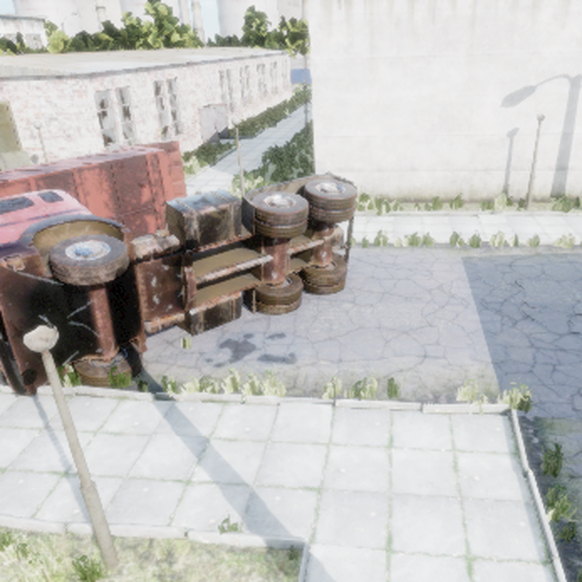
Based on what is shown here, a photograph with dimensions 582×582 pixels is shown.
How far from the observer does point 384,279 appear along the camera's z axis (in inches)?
578

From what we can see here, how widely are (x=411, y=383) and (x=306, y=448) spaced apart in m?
2.66

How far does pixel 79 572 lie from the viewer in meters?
6.53

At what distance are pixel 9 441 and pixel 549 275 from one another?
43.1 ft

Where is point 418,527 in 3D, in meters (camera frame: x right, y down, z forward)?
(1.73, 3.19, 6.93)

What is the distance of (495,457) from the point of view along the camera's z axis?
803 centimetres

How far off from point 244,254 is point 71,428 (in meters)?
7.33

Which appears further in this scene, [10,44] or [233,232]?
[10,44]

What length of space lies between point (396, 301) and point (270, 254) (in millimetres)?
3382

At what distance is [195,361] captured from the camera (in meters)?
11.3

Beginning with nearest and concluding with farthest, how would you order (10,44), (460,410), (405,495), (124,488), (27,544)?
(27,544) → (405,495) → (124,488) → (460,410) → (10,44)

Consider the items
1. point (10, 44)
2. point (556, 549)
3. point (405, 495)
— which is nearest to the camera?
point (556, 549)

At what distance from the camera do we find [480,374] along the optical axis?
33.2 feet

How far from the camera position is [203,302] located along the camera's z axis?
40.0 ft

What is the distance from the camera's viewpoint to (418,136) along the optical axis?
67.3 ft

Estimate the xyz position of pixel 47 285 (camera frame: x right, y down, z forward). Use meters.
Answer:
(-4.23, -0.05, 9.77)

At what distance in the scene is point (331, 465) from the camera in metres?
8.15

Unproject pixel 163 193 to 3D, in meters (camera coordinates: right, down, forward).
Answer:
(-3.81, -2.90, 16.84)

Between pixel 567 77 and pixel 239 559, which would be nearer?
pixel 239 559

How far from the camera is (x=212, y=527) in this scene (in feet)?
23.7

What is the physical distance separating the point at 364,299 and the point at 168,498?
7404 mm

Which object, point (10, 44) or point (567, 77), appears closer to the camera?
point (567, 77)

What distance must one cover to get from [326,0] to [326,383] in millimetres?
14912
